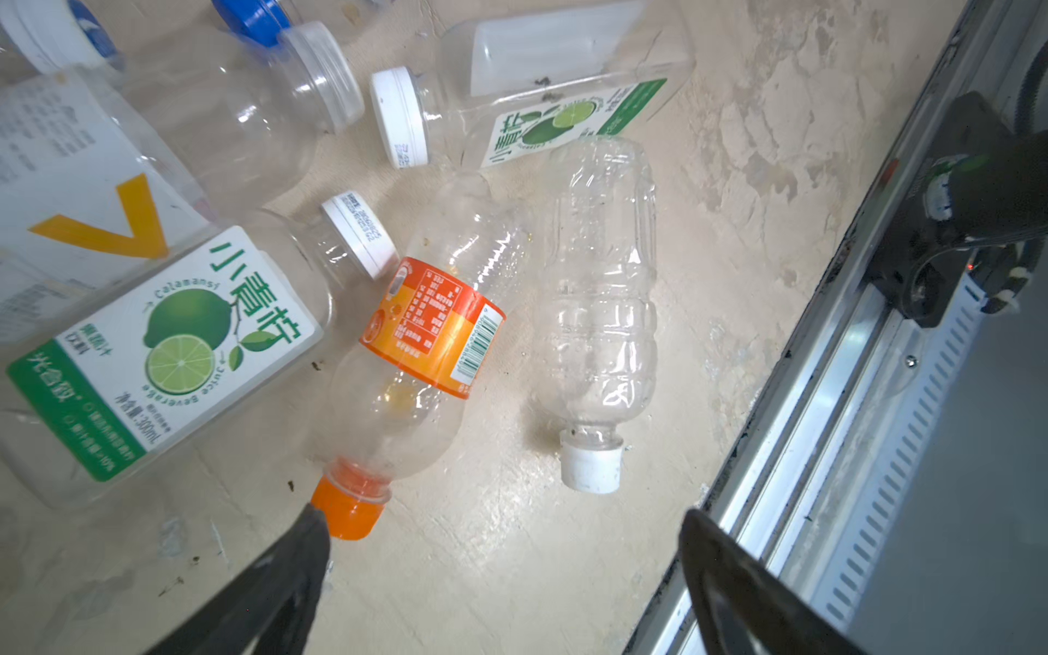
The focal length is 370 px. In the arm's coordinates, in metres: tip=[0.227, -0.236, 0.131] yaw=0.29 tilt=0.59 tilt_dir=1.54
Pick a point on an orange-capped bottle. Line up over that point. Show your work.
Orange-capped bottle: pixel (418, 350)
Where the gripper would land: (465, 432)
Error right in the picture ~ -0.025 m
Error up in the picture ~ 0.043 m
Picture right, in the arm's axes = (cos(yaw), sin(yaw)) = (cos(0.29), sin(0.29)) = (0.958, 0.286)
Picture up, in the arm's axes = (-sin(yaw), cos(yaw)) = (-0.286, 0.958)
Move = error right * picture right + error up * picture up = -0.025 * (0.958, 0.286) + 0.043 * (-0.286, 0.958) = (-0.036, 0.034) m
Target = tip + move = (0.227, -0.236) + (-0.036, 0.034) = (0.191, -0.202) m
Distance to move = sqrt((-0.036)**2 + 0.034**2) = 0.050 m
Lined up to begin with (within 0.02 m)? 0.050 >= 0.02, so no
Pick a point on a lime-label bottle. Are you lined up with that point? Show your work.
Lime-label bottle: pixel (170, 350)
Where the gripper would land: (465, 432)
Error right in the picture ~ -0.122 m
Error up in the picture ~ 0.044 m
Picture right, in the arm's axes = (cos(yaw), sin(yaw)) = (cos(0.29), sin(0.29)) = (0.958, 0.286)
Picture up, in the arm's axes = (-sin(yaw), cos(yaw)) = (-0.286, 0.958)
Move = error right * picture right + error up * picture up = -0.122 * (0.958, 0.286) + 0.044 * (-0.286, 0.958) = (-0.129, 0.007) m
Target = tip + move = (0.227, -0.236) + (-0.129, 0.007) = (0.098, -0.229) m
Distance to move = sqrt((-0.129)**2 + 0.007**2) = 0.129 m
Lined up (within 0.02 m)? 0.129 >= 0.02, so no
